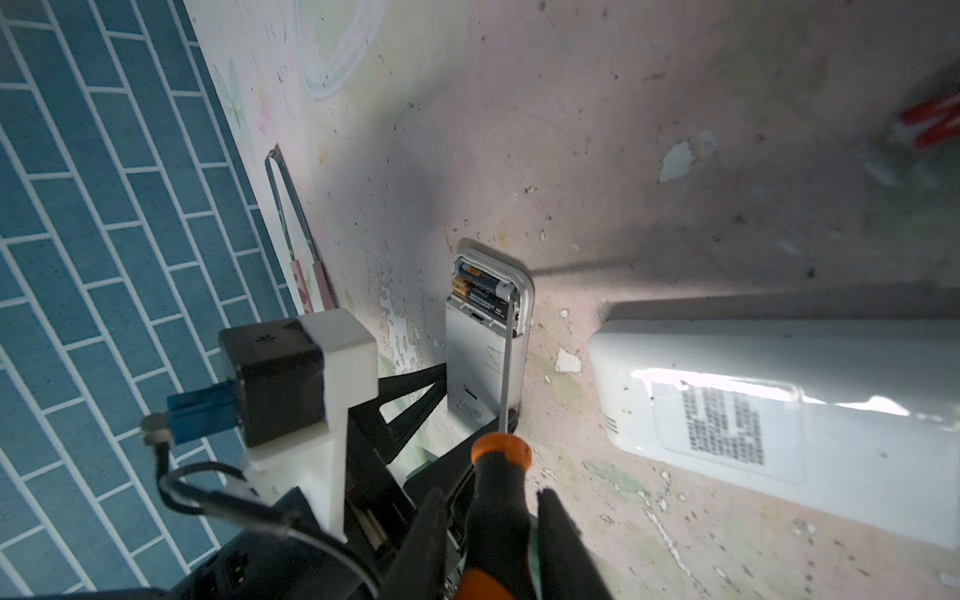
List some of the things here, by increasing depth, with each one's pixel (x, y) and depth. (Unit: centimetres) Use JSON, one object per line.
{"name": "white plastic device", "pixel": [856, 421], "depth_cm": 8.6}
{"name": "battery", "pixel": [503, 290], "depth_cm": 17.7}
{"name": "battery", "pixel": [479, 297], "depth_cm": 19.0}

